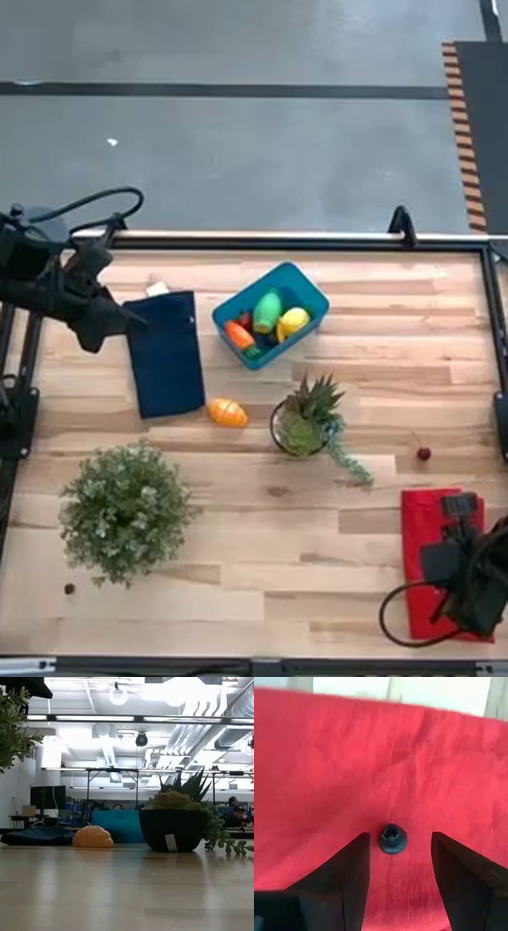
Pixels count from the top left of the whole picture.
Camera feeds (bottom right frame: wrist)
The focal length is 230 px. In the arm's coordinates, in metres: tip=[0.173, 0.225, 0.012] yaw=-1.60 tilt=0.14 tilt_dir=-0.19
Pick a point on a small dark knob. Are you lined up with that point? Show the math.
Small dark knob: pixel (391, 838)
Going straight down, the gripper lands at: (403, 838)
Error right in the picture ~ -0.006 m
Error up in the picture ~ 0.000 m
Picture right, in the arm's axes = (cos(yaw), sin(yaw)) = (cos(-1.60), sin(-1.60)) = (-0.029, -1.000)
Picture up, in the arm's axes = (-sin(yaw), cos(yaw)) = (1.000, -0.029)
Move = error right * picture right + error up * picture up = -0.006 * (-0.029, -1.000) + 0.000 * (1.000, -0.029) = (0.000, 0.006) m
Target = tip + move = (0.173, 0.225) + (0.000, 0.006) = (0.173, 0.231) m
Length of the move = sqrt(0.000**2 + 0.006**2) = 0.006 m
Lined up (within 0.02 m)? 0.006 < 0.02, so yes
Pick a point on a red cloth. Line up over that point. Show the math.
Red cloth: pixel (255, 772)
Going straight down, the gripper lands at: (403, 838)
Error right in the picture ~ -0.069 m
Error up in the picture ~ 0.031 m
Picture right, in the arm's axes = (cos(yaw), sin(yaw)) = (cos(-1.60), sin(-1.60)) = (-0.029, -1.000)
Picture up, in the arm's axes = (-sin(yaw), cos(yaw)) = (1.000, -0.029)
Move = error right * picture right + error up * picture up = -0.069 * (-0.029, -1.000) + 0.031 * (1.000, -0.029) = (0.033, 0.068) m
Target = tip + move = (0.173, 0.225) + (0.033, 0.068) = (0.206, 0.293) m
Length of the move = sqrt(0.033**2 + 0.068**2) = 0.076 m
Lined up to begin with (within 0.02 m)? 0.076 >= 0.02, so no
